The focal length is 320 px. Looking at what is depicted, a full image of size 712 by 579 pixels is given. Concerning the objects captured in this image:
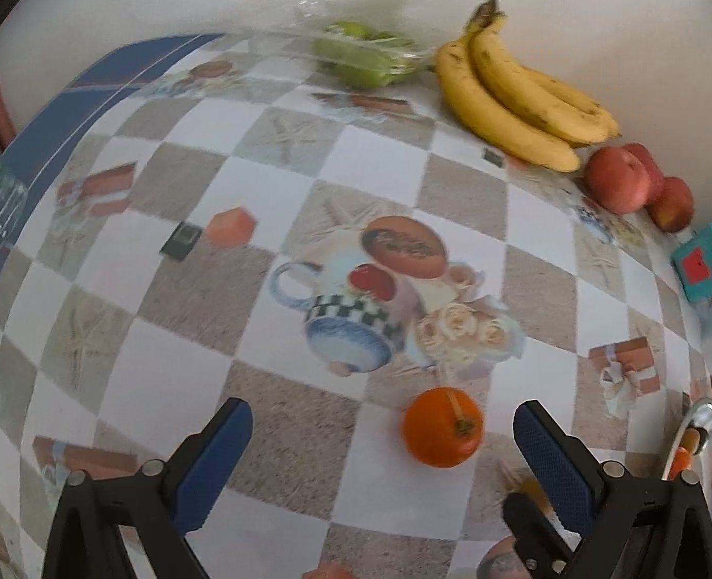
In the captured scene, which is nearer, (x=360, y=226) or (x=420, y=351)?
(x=420, y=351)

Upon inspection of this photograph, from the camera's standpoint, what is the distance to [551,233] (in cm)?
20.8

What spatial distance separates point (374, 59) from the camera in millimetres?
219

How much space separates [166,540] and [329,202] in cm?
18.4

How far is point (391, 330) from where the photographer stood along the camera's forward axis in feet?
0.53

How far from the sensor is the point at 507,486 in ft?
0.43

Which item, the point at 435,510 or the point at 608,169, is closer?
the point at 435,510

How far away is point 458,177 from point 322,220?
10.9cm

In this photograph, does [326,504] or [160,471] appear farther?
[326,504]

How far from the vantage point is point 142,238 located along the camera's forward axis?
0.17 m

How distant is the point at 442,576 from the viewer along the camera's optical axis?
4.18 inches

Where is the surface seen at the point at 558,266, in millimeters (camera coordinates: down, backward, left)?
(-19, -196, -146)

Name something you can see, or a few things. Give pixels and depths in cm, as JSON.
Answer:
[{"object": "loose orange", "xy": [442, 427], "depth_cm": 11.5}]

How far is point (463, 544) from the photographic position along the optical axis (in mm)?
115

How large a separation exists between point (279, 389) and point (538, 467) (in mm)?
115

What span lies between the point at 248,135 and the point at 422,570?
29.2cm

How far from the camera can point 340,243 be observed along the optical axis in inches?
7.07

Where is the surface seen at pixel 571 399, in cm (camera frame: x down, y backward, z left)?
(6.8, -15.6, -13.4)
